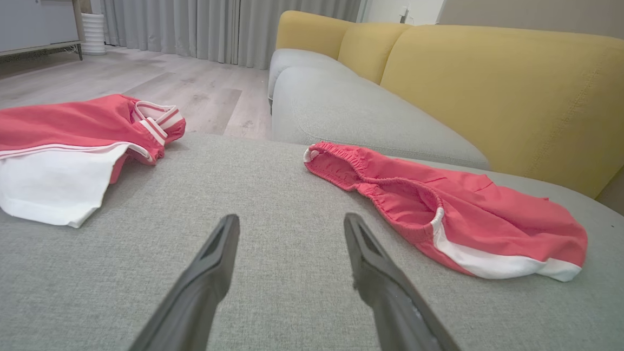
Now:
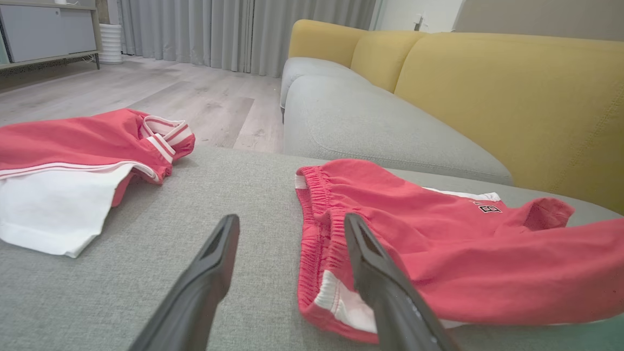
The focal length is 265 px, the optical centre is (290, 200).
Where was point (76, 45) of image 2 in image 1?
[57, 35]
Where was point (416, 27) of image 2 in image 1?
[402, 20]
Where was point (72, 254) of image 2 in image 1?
[75, 224]
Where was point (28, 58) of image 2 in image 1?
[8, 48]
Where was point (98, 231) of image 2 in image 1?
[98, 204]
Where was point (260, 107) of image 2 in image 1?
[247, 99]
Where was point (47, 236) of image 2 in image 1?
[49, 209]
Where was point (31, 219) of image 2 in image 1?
[33, 194]
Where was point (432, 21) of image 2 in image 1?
[416, 14]
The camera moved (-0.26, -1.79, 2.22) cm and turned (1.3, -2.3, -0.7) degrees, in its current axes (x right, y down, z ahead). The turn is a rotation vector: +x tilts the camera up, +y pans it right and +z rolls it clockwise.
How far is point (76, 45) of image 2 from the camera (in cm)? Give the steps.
Same point in image 1: (57, 35)
Lens distortion: too large to triangulate
Depth by eye: about 206.0 cm
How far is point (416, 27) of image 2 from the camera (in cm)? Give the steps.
Same point in image 1: (402, 20)
Lens distortion: small
With the camera's turn undone = (402, 20) rotated by (-1.3, 2.3, 0.7) degrees = (415, 27)
Parallax in x = 415 - 416 = -1 px, too small to triangulate
Depth by eye: about 202.5 cm
